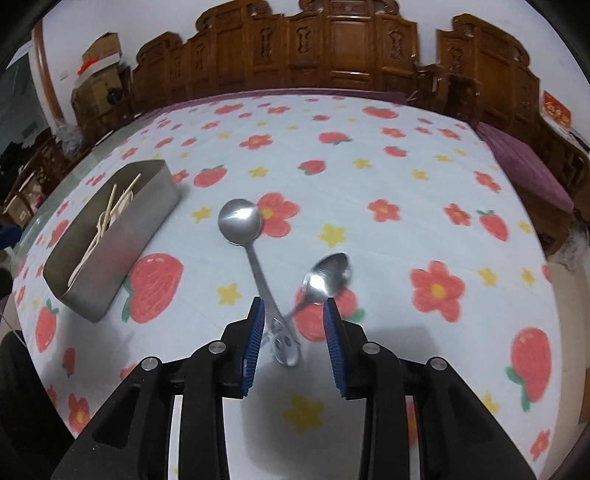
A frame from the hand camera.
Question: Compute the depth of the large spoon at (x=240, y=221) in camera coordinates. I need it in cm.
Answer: 20.6

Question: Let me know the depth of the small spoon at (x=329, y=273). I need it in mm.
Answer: 168

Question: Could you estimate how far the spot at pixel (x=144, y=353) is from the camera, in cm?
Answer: 14.9

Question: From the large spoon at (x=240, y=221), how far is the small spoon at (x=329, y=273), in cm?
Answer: 9.6

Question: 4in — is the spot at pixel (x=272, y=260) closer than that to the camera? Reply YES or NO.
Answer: NO

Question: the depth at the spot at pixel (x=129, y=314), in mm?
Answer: 172

